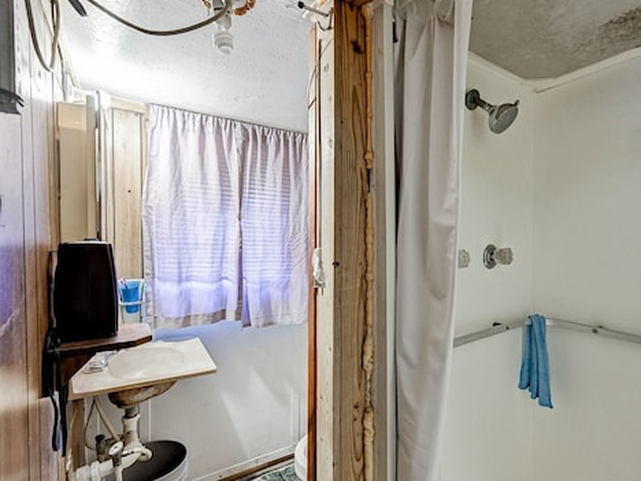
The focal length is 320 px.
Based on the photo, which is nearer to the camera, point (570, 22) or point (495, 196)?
point (570, 22)

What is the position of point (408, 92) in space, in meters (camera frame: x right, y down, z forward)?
(0.25, -0.40, 0.84)

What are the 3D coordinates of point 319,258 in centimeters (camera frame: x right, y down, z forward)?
(1, 5, 90)

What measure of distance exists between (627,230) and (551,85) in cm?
73

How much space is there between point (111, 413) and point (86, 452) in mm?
184

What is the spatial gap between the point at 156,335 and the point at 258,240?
0.77 metres

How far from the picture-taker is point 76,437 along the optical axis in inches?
60.3

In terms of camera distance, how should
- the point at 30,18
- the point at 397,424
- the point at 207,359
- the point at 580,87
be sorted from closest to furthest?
1. the point at 30,18
2. the point at 397,424
3. the point at 580,87
4. the point at 207,359

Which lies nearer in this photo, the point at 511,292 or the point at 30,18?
the point at 30,18

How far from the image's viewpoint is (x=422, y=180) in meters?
0.85

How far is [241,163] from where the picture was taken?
2.08m

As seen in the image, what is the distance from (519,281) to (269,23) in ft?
4.75

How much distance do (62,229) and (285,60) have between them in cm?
98

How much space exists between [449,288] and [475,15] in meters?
0.89

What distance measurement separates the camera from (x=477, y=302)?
1.24 meters

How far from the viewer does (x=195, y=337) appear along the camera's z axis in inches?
80.6

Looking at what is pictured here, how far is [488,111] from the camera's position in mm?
1142

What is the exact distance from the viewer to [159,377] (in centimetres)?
151

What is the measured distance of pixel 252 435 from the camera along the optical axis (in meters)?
2.20

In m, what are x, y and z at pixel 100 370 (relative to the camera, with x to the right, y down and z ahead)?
(-0.99, 0.60, 1.60)

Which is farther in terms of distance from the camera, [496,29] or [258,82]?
[258,82]

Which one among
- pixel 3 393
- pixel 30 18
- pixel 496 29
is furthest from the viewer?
pixel 496 29

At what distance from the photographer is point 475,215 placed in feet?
4.08
